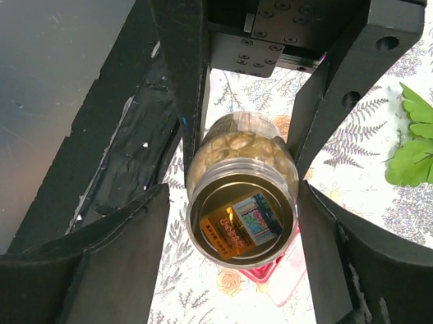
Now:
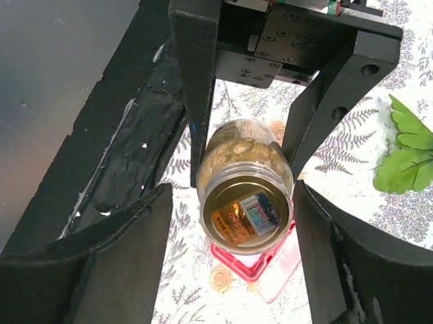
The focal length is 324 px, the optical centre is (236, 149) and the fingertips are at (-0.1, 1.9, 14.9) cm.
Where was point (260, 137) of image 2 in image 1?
[261, 131]
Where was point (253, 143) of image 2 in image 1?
[254, 138]
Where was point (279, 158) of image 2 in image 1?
[283, 154]
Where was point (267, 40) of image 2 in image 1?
[264, 16]
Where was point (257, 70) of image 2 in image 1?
[256, 56]
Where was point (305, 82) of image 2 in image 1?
[311, 68]
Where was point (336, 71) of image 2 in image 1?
[346, 48]
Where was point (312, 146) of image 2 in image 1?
[321, 138]
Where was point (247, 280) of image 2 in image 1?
[256, 281]
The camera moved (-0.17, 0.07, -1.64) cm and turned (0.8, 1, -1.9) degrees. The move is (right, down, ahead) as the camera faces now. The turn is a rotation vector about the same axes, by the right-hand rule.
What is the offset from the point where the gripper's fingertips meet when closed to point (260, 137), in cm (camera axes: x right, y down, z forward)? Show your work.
In image 1: (261, 131)
Lens distortion: small
Without the rotation = (261, 131) rotated by (-0.8, -1, 1.9) degrees = (256, 136)
Parallax in x = 256 - 260 = -4 px, too small to triangulate
Estimated depth: about 18.5 cm
Right of the camera = (x - centre x) * depth / focal length = (260 - 236) * 18.5 / 324 = 1.4 cm
Down from the camera = (y - centre y) * depth / focal length = (137 - 149) * 18.5 / 324 = -0.7 cm
From the fingertips = (right, down, depth) - fingertips = (1.4, -0.7, 18.5) - (-0.1, 1.9, 14.9) = (1.5, -2.6, 3.6) cm
Between the fingers? no
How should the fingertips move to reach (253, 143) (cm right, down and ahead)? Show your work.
In image 1: (254, 138)
Lens distortion: small
Without the rotation = (254, 138) rotated by (-0.8, -1, 1.9) degrees = (249, 143)
Parallax in x = 249 - 253 = -4 px, too small to triangulate
Estimated depth: about 17.4 cm
Right of the camera = (x - centre x) * depth / focal length = (253 - 236) * 17.4 / 324 = 0.9 cm
Down from the camera = (y - centre y) * depth / focal length = (143 - 149) * 17.4 / 324 = -0.3 cm
From the fingertips = (right, down, depth) - fingertips = (0.9, -0.3, 17.4) - (-0.1, 1.9, 14.9) = (1.0, -2.2, 2.5) cm
Between the fingers? no
